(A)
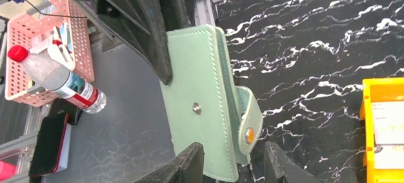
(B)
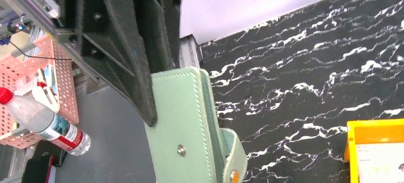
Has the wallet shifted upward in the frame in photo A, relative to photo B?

Yes.

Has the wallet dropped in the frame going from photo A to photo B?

Yes.

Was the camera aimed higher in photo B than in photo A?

Yes.

